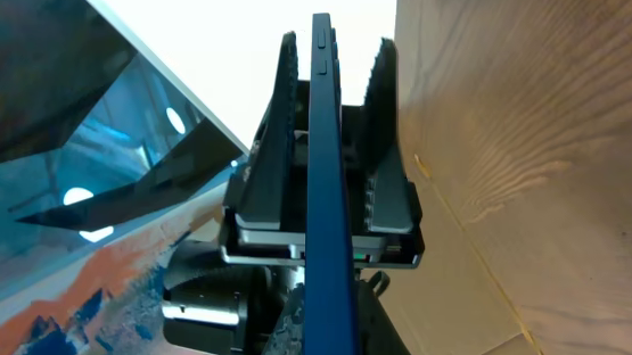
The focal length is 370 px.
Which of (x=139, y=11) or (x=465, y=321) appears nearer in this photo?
(x=139, y=11)

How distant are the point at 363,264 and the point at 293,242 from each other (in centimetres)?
3.7

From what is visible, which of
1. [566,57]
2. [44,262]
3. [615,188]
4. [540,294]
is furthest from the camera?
[44,262]

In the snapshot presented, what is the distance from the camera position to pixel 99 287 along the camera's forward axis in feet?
3.041

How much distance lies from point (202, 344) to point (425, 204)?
74.6 centimetres

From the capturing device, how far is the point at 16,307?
0.940m

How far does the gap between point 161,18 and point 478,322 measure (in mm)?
841

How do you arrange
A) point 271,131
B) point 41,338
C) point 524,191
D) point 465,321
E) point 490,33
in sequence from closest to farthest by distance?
1. point 271,131
2. point 490,33
3. point 524,191
4. point 465,321
5. point 41,338

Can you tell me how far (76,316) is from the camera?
2.992 ft

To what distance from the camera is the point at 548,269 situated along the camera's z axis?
54.6 centimetres

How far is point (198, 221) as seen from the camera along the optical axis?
0.938m

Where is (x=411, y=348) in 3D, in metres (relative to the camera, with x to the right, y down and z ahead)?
(0.218, 0.389, 0.828)

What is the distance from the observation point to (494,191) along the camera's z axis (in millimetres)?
593

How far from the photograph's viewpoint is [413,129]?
33.11 inches

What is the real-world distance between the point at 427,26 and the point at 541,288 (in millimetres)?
465

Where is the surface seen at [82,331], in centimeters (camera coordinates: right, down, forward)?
(-57.1, 37.8, 89.9)

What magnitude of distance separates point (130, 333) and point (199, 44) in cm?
73.0

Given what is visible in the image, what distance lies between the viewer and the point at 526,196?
502 mm

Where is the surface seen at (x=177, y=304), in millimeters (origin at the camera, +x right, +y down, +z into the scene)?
(-88, 81, 235)

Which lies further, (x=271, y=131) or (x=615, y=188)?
(x=615, y=188)

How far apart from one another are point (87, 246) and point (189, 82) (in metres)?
0.658

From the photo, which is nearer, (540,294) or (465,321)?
(540,294)

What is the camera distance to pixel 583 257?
1.456ft
